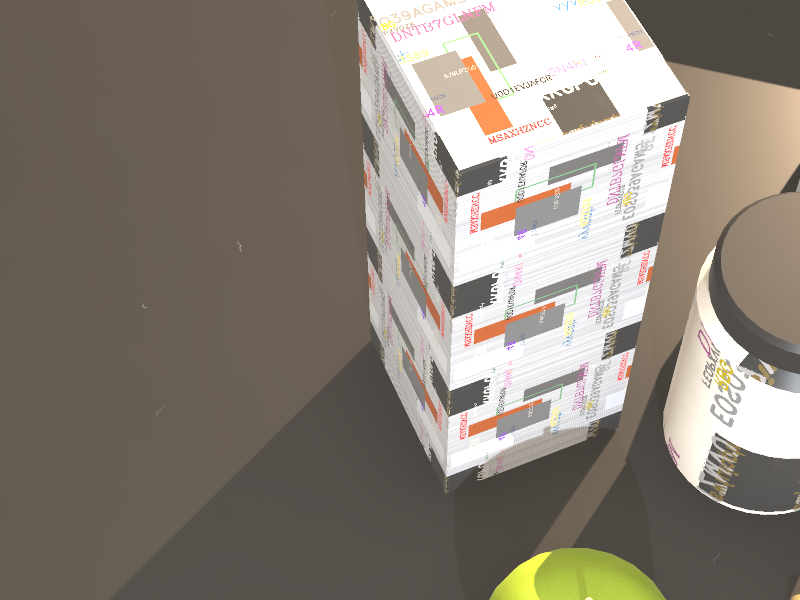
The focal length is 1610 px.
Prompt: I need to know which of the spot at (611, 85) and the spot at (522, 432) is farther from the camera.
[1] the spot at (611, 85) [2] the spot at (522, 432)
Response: 2

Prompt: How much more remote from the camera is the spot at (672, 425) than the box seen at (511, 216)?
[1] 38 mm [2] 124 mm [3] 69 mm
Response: 2

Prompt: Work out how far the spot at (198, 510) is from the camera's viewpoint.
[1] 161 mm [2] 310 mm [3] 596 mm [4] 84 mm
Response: 3

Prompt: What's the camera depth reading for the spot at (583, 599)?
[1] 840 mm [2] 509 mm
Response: 2

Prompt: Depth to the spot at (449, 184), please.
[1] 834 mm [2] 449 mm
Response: 2

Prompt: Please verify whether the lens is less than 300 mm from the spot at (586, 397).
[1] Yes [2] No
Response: 2

